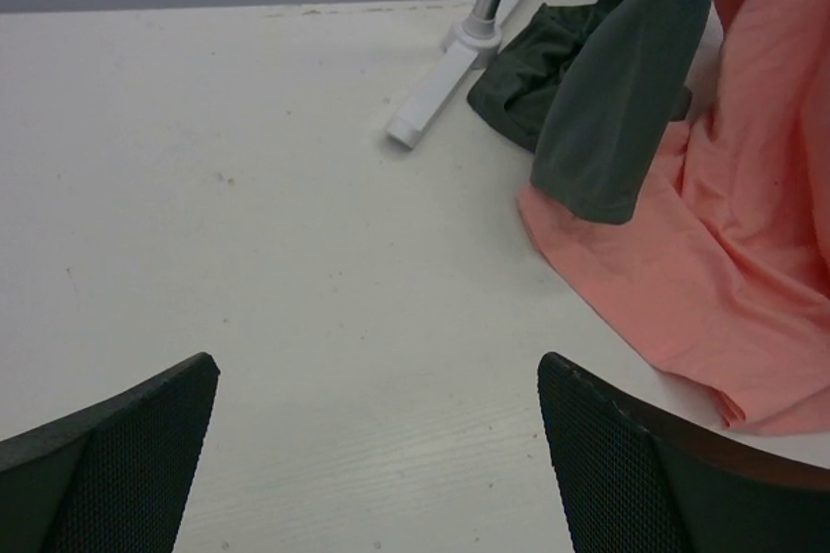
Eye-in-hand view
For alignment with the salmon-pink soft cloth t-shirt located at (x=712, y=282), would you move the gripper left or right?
right
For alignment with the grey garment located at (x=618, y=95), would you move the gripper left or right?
right
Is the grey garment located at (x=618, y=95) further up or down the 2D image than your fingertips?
up
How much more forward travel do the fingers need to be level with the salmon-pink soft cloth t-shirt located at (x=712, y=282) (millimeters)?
238
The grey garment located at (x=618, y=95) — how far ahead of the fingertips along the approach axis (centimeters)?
24.4
